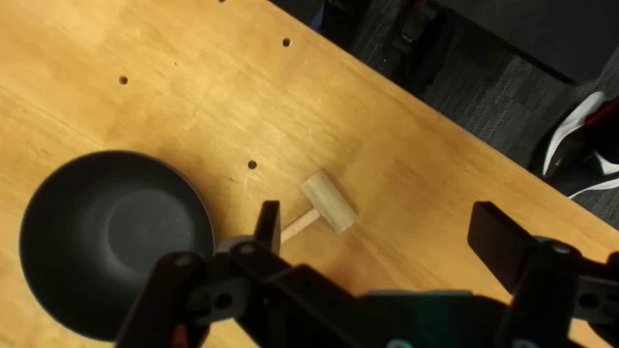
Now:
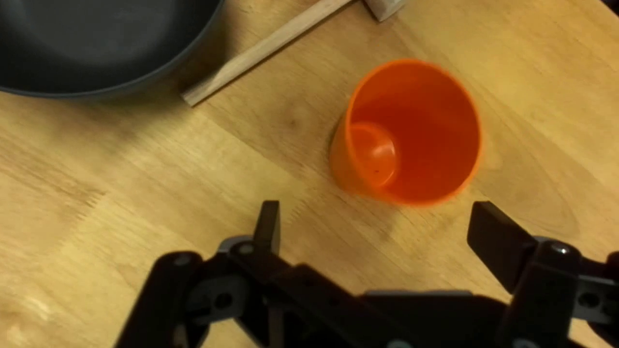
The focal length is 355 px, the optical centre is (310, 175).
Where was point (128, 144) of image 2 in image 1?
hidden
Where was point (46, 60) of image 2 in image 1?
[122, 279]
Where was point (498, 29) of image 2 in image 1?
[442, 222]
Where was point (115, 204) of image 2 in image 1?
out of view
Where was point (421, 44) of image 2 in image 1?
[373, 241]
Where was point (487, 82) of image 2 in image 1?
[430, 266]
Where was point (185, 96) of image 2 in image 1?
hidden
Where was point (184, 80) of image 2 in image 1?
hidden
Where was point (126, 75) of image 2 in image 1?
hidden
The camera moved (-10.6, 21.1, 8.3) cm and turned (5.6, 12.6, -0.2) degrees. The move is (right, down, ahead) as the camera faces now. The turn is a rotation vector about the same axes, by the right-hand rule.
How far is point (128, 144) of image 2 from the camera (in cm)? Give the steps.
Same point in image 1: hidden, so can't triangulate
Depth by eye ≈ 23.5 cm
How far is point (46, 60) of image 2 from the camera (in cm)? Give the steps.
Same point in image 1: (122, 279)
Lens distortion: small
Without the rotation = (122, 279) rotated by (-5.6, -12.6, 0.2) degrees = (-4, 338)
Shift in y = 338 - 60 = 278 px
Pixels from centre = 338 - 175 = 163 px
Depth = (focal length × move down - pixels from centre × move ahead) / shift = (355 × 21.1 - 163 × 8.3) / 278 = (7490.5 - 1352.9) / 278 = 6137.6 / 278 = 22.1 cm
